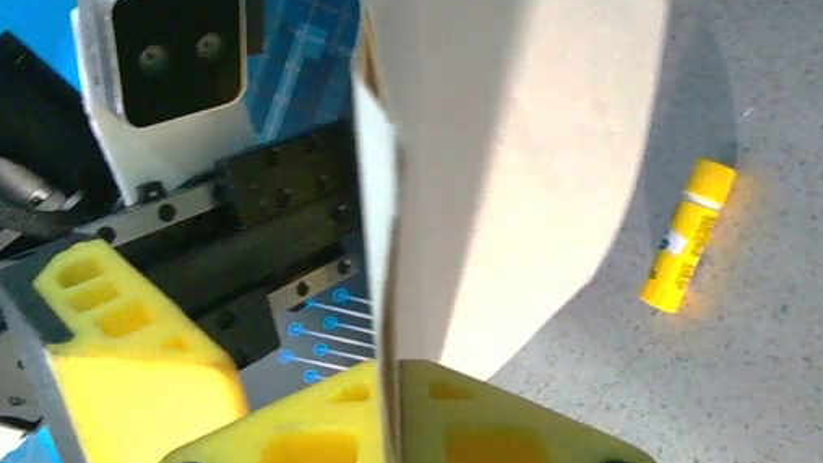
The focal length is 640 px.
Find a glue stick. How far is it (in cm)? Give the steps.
Position in the image: (711, 181)
Edges: (656, 307), (718, 164)
Size in pixels = sqrt((718 - 656)**2 + (307 - 164)**2) = 156 px
Actual size ~ 10.0 cm
Depth = focal length * actual size / size in pixels = 640 * 10.0 / 156 = 41.0 cm
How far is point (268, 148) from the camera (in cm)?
21.7
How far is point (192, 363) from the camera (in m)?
0.12
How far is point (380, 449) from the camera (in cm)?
6.5
